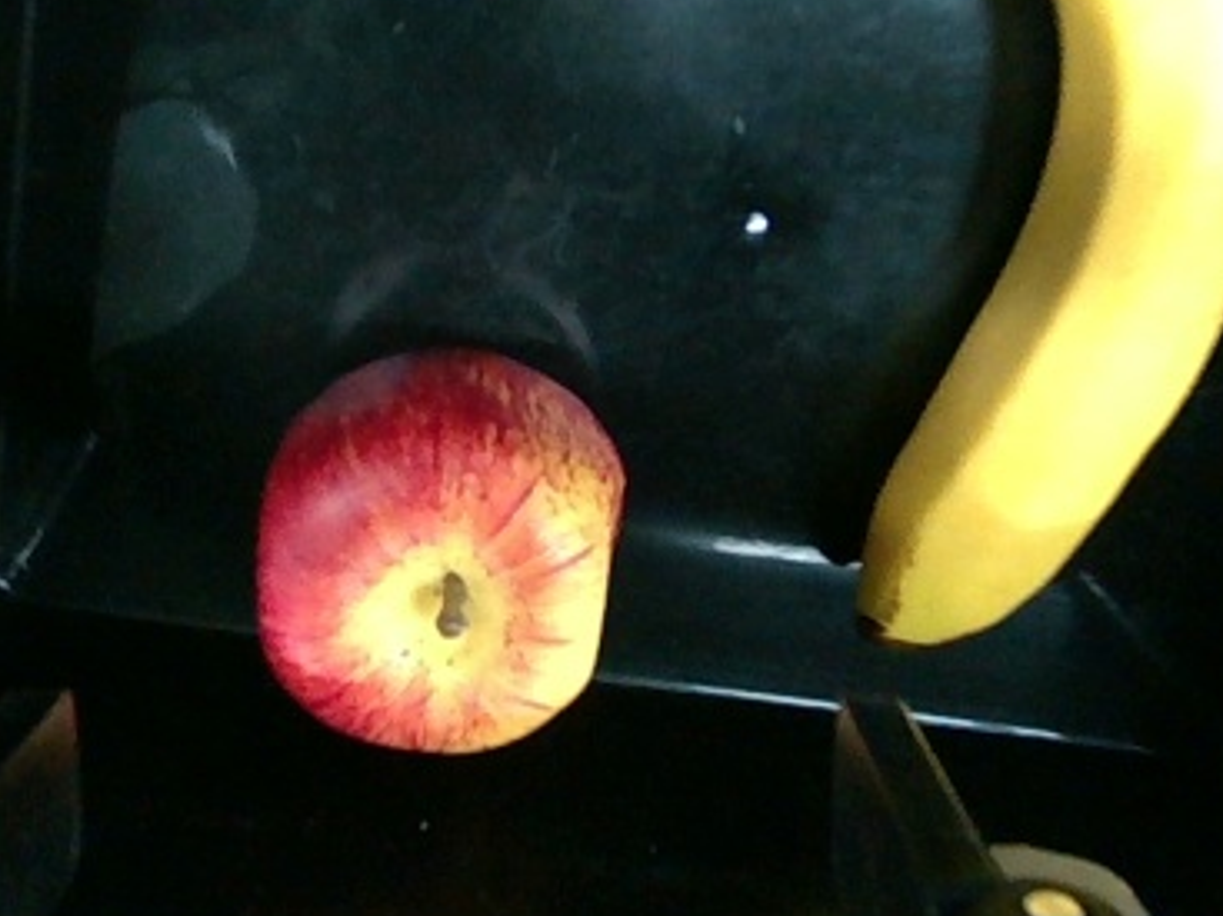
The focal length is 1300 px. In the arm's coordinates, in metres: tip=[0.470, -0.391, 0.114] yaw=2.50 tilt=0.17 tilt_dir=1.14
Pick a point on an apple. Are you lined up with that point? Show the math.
Apple: at (441, 547)
Where the gripper would land: (462, 567)
Gap right in the picture ~ -0.004 m
Gap up in the picture ~ 0.003 m
Picture right, in the arm's axes = (cos(yaw), sin(yaw)) = (cos(2.50), sin(2.50)) = (-0.801, 0.598)
Picture up, in the arm's axes = (-sin(yaw), cos(yaw)) = (-0.598, -0.801)
Move = gap right * picture right + gap up * picture up = -0.004 * (-0.801, 0.598) + 0.003 * (-0.598, -0.801) = (0.001, -0.005) m
New position = tip + move = (0.470, -0.391) + (0.001, -0.005) = (0.471, -0.396) m
Length of the move = sqrt(0.001**2 + (-0.005)**2) = 0.005 m
Lined up (within 0.02 m)? 0.005 < 0.02, so yes
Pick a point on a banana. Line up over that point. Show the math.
Banana: at (1111, 131)
Where the gripper would land: (462, 567)
Gap right in the picture ~ 0.120 m
Gap up in the picture ~ 0.066 m
Picture right, in the arm's axes = (cos(yaw), sin(yaw)) = (cos(2.50), sin(2.50)) = (-0.801, 0.598)
Picture up, in the arm's axes = (-sin(yaw), cos(yaw)) = (-0.598, -0.801)
Move = gap right * picture right + gap up * picture up = 0.120 * (-0.801, 0.598) + 0.066 * (-0.598, -0.801) = (-0.136, 0.019) m
New position = tip + move = (0.470, -0.391) + (-0.136, 0.019) = (0.334, -0.372) m
Length of the move = sqrt((-0.136)**2 + 0.019**2) = 0.137 m
Lined up before moving (within 0.02 m)? 0.137 >= 0.02, so no
